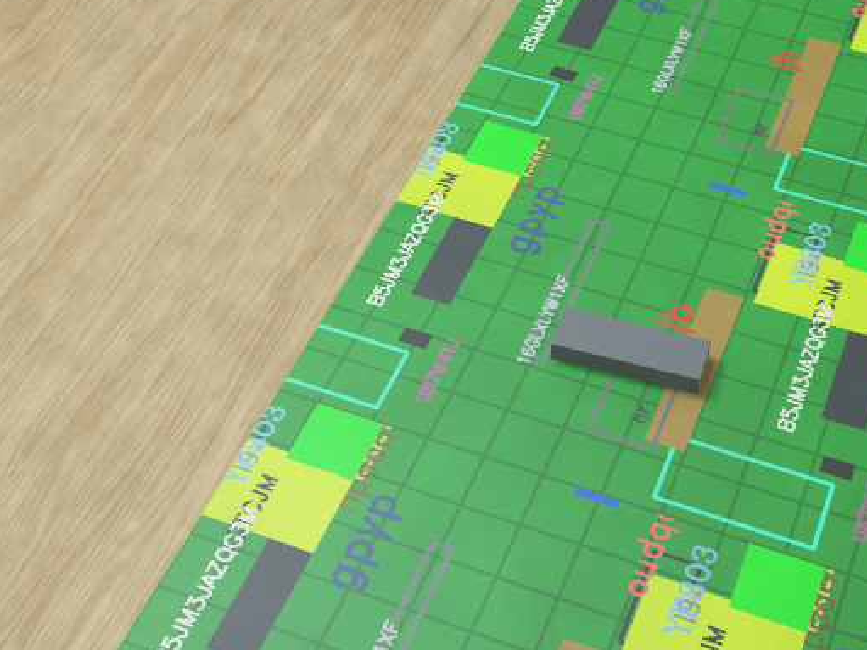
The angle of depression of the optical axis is 50°.
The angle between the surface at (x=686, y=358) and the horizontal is 0°.
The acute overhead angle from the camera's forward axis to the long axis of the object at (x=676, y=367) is 68°.
